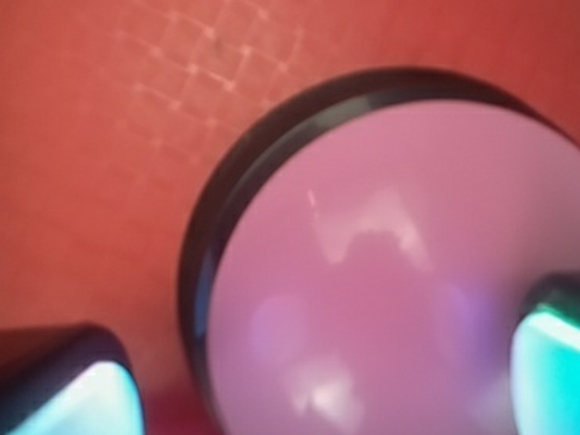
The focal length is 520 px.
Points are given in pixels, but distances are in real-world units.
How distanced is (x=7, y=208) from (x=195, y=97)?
0.143 feet

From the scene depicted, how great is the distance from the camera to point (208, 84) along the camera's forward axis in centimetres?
10.4

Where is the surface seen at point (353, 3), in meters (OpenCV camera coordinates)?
(0.013, -0.045, 0.104)

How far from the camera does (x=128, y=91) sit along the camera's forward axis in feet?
0.341

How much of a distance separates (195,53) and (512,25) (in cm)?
6.9

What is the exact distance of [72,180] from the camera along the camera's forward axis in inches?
4.13

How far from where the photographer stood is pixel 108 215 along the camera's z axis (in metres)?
0.106

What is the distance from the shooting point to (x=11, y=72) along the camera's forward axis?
4.03 inches

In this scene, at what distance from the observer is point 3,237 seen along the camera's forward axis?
0.105 m

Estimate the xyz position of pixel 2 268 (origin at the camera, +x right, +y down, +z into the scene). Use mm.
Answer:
(-58, 10, 106)

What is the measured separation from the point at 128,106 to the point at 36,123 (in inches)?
0.73

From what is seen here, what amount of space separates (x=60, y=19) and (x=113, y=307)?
59 mm

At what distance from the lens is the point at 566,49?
10.8 cm

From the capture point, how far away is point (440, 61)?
10.7 cm

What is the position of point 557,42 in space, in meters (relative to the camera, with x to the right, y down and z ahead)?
(0.060, -0.039, 0.108)

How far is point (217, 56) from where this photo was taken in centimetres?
10.4

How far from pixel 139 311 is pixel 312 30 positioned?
68mm
